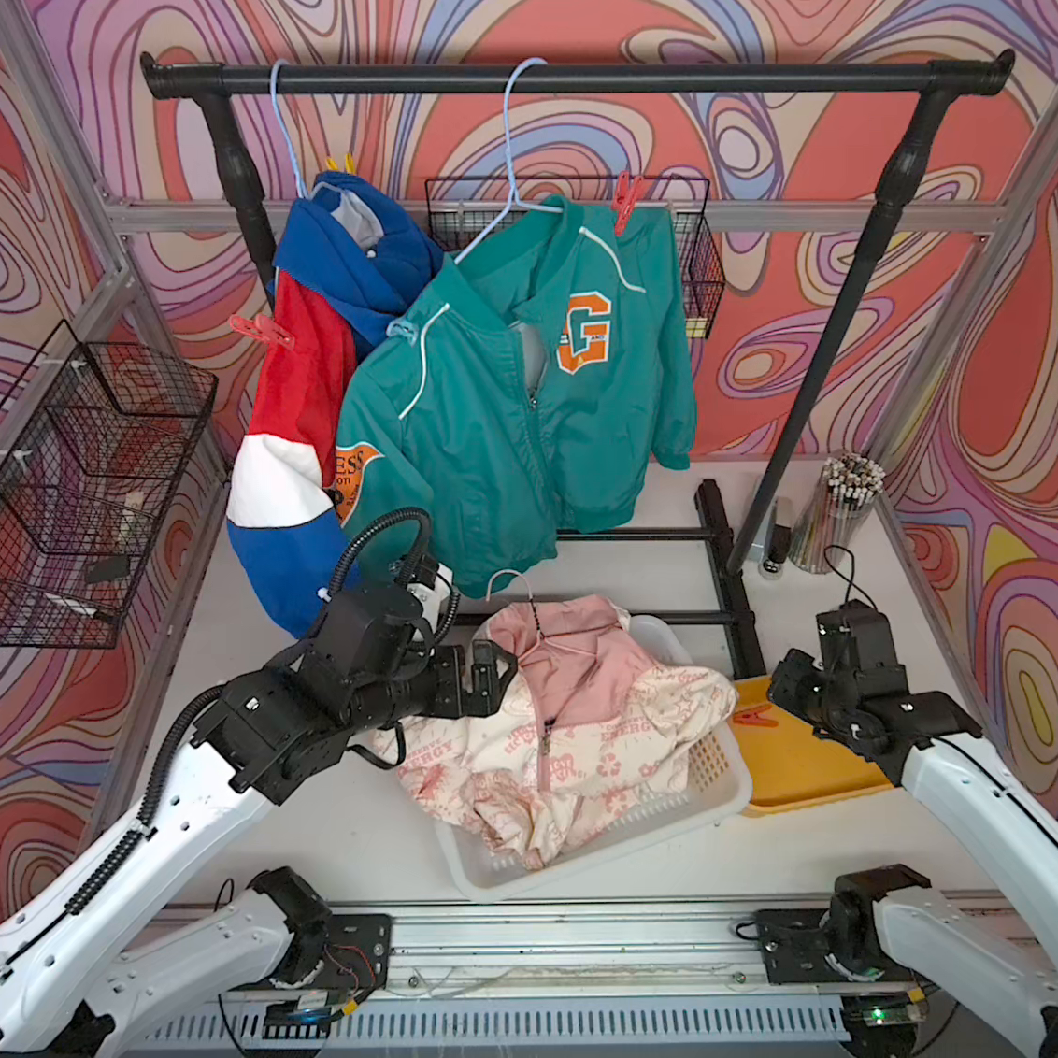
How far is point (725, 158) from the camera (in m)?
0.887
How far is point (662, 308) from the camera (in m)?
0.757
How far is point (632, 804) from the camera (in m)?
0.820
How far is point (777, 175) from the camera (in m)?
0.902
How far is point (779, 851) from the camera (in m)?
0.830
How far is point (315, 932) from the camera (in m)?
0.655
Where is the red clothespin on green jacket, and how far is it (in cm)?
(627, 185), 91.1 cm
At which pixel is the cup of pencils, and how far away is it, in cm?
(849, 485), 94.6 cm
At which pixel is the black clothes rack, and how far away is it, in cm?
(737, 553), 99.9 cm
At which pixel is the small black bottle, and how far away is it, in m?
(779, 544), 1.051 m
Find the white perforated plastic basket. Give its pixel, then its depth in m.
(712, 786), 0.827 m
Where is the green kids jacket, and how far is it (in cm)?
(532, 391), 73.6 cm
